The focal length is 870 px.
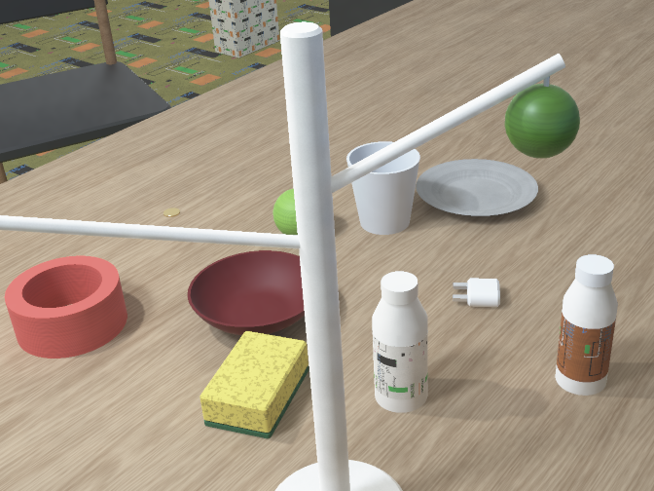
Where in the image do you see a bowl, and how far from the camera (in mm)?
(249, 292), 912 mm

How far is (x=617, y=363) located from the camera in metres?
0.79

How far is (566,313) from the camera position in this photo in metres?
0.72

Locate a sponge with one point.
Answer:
(255, 384)

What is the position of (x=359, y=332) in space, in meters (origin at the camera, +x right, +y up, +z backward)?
(0.032, -0.085, -0.849)

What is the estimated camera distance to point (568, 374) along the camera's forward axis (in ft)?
2.46

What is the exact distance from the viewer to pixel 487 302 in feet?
2.83

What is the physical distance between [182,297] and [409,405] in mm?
294

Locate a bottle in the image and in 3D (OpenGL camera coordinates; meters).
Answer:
(587, 327), at (0.217, -0.069, -0.715)

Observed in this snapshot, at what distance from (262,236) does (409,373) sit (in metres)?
0.26

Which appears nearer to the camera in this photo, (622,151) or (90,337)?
(90,337)

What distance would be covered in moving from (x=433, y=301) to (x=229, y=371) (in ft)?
0.78

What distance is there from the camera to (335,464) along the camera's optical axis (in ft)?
1.99

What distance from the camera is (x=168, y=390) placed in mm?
794

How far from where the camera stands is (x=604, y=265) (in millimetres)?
705

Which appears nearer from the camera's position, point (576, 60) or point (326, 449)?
point (326, 449)

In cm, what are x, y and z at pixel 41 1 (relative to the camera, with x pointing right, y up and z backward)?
(-70.4, 60.2, -217.6)

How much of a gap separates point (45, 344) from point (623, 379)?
1.765 ft

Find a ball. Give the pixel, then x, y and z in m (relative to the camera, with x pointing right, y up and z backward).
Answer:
(542, 121), at (0.119, 0.069, -0.476)

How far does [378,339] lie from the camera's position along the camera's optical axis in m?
0.72
